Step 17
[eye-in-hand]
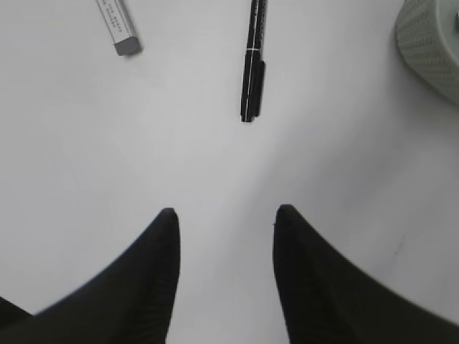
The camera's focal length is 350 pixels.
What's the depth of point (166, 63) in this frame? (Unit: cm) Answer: It's 25cm away.
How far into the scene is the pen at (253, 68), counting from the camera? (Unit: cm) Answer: It's roughly 24cm from the lens.
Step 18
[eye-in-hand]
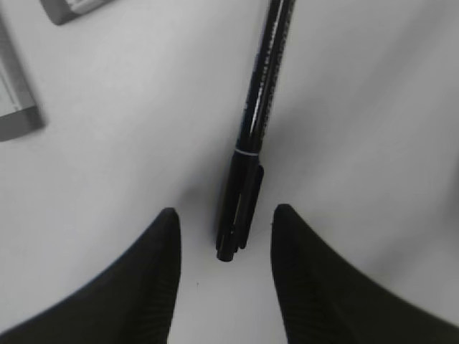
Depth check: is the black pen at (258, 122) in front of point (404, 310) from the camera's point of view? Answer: no
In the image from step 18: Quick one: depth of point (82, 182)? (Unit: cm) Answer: 14cm or so.
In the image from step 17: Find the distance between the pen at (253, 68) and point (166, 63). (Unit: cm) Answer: Roughly 6cm in a straight line.
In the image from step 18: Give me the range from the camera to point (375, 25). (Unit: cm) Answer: About 12cm.
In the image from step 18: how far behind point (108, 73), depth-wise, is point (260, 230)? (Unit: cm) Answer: 2cm more distance.
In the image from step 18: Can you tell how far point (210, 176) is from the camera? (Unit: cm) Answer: Around 14cm.
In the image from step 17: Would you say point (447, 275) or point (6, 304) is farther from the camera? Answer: That would be point (6, 304).
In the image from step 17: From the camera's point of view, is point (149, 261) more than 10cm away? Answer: no
